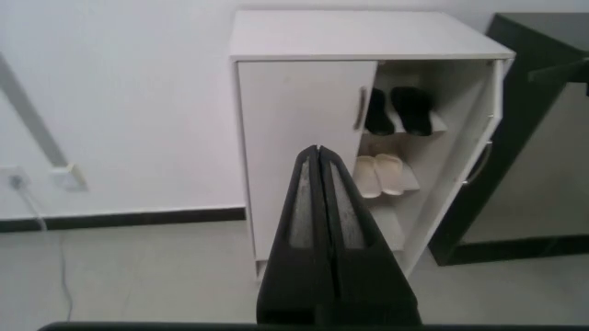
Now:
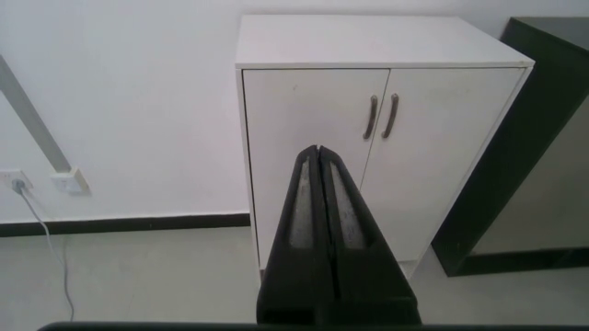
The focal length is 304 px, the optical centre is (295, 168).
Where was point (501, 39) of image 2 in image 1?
[485, 33]
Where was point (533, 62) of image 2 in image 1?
[514, 53]
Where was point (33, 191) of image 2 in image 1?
[30, 187]
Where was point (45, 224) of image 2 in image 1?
[43, 220]
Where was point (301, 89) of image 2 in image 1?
[293, 81]
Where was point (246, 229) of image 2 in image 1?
[241, 223]
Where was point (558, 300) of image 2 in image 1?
[544, 287]
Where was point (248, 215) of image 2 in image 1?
[243, 209]
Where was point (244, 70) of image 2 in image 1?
[238, 62]
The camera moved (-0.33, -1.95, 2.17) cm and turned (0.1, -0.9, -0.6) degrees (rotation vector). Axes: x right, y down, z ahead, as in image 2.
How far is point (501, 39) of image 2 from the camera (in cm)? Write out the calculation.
Match in image 1: (485, 33)
Lens distortion: small
Corrected for the turn = (485, 33) rotated by (-0.1, 0.9, 0.6) degrees = (493, 34)
Parallax in x = 493 − 501 = -8 px, too small to triangulate
Depth ≈ 75.5 cm
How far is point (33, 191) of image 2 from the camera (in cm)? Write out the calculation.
Match in image 1: (30, 187)
Lens distortion: small
Corrected for the turn = (30, 187) rotated by (-0.1, 0.9, 0.6) degrees = (38, 185)
Parallax in y = 185 − 191 = -6 px, too small to triangulate
Depth ≈ 94.8 cm
